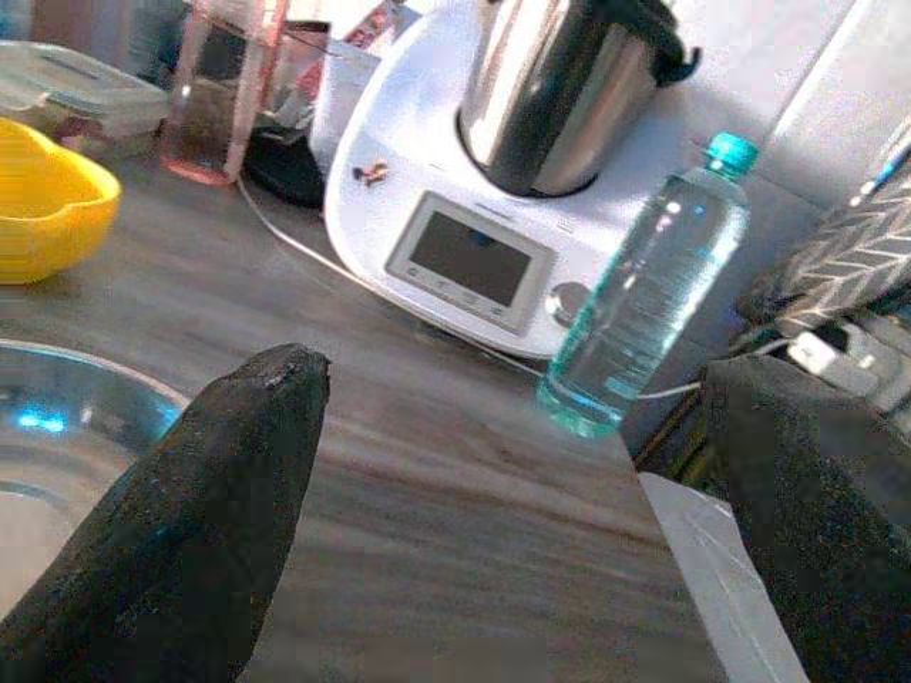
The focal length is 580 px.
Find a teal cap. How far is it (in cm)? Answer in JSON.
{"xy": [729, 148], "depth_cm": 36.6}
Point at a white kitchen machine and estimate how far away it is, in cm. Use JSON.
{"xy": [504, 152], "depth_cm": 47.7}
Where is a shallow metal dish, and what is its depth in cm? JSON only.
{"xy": [80, 416], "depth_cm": 21.4}
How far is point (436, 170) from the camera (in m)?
0.492
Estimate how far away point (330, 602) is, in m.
0.213
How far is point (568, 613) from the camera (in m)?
0.262
